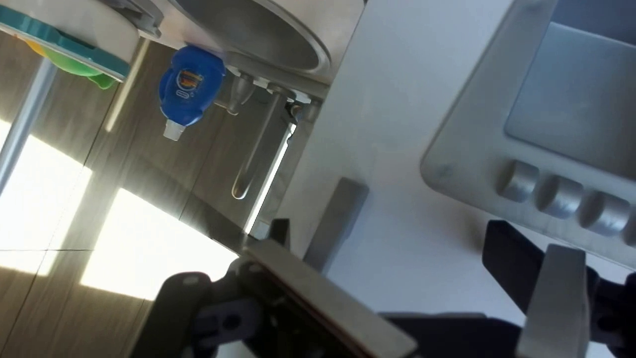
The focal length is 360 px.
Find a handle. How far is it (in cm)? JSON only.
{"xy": [338, 223], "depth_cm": 15.1}
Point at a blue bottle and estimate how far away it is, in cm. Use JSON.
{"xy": [191, 84], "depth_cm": 49.6}
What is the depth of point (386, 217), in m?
0.16
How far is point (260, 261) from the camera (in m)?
0.11
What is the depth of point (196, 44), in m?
0.49
